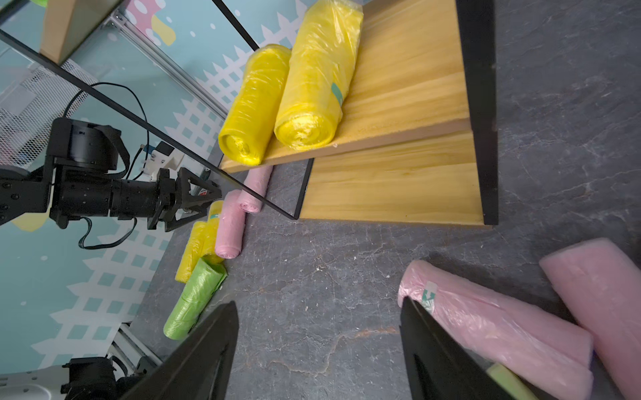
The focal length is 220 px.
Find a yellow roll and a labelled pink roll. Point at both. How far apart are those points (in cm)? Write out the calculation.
Yellow roll: pixel (248, 128), depth ≈ 21.6 cm
Labelled pink roll: pixel (506, 329), depth ≈ 17.6 cm
Gap across the image ≈ 26.7 cm
Depth gap = 21.6 - 17.6 = 4.0 cm
Distance = √(gap across the image² + depth gap²) = √(26.7² + 4.0²) = 27.0 cm
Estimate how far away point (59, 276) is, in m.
0.545
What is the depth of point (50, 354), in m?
0.528
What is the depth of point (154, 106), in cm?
73.2
